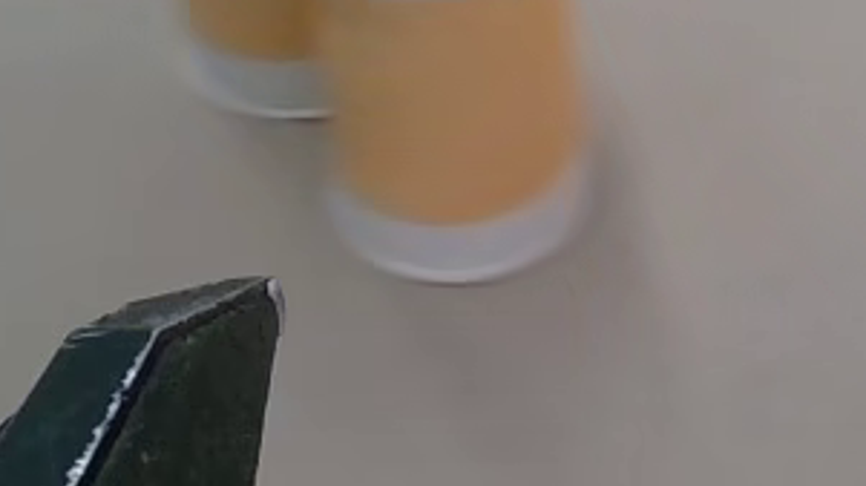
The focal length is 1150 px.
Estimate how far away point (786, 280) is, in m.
0.287
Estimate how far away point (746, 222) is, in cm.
30.0
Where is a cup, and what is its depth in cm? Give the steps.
Position in the image: (458, 185)
Edges: (329, 72), (573, 52)
Apparent size = √((573 - 329)² + (72 - 52)²) = 245 px
Real size ≈ 5.8 cm
Distance = focal length · real size / apparent size = 1150 · 5.8 / 245 = 27.2 cm
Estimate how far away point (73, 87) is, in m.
0.336
